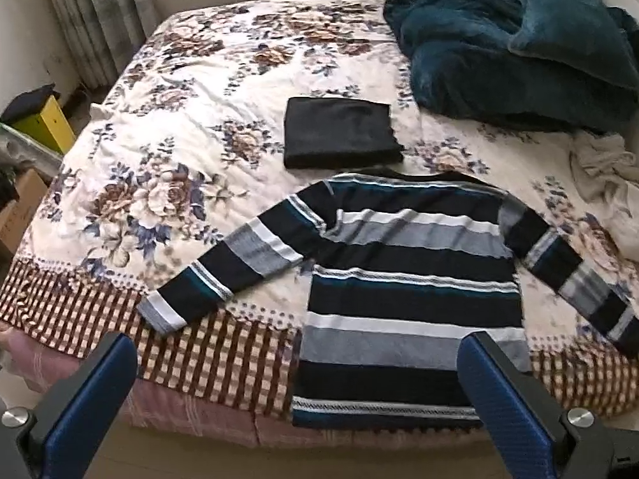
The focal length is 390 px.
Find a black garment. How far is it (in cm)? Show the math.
Position in the image: (332, 133)
Edges: (284, 132), (393, 134)
Apparent size = √((393 - 284)² + (134 - 132)²) = 109 px
True size ≈ 27.7 cm
Distance from the camera = focal length · true size / apparent size = 390 · 27.7 / 109 = 99.1 cm
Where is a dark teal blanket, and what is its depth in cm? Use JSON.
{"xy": [506, 47], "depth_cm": 88.7}
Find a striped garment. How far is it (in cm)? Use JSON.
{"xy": [413, 269], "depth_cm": 73.9}
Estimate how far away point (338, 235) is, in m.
0.800
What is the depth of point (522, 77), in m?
0.894
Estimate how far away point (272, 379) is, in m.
0.635
